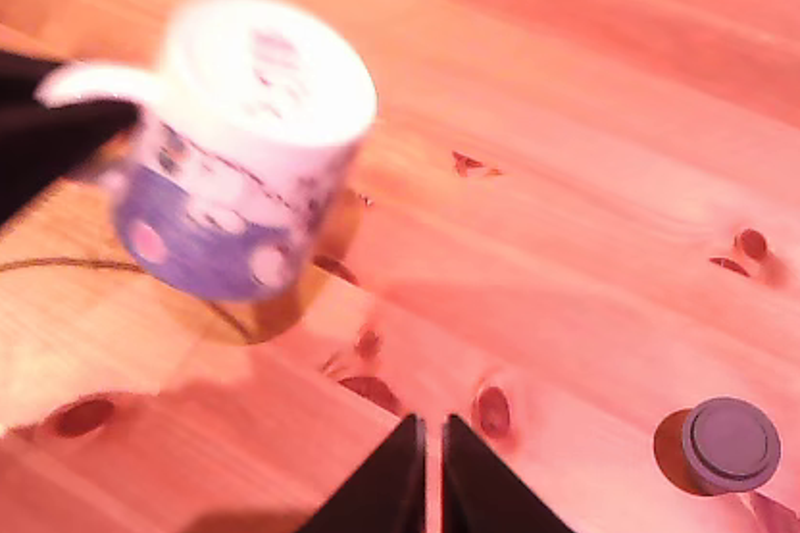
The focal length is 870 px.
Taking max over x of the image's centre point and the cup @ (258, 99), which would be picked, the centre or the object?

The centre.

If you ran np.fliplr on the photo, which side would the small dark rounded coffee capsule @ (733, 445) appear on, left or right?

Left.

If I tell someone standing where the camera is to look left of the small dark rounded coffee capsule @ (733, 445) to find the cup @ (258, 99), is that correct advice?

Yes.

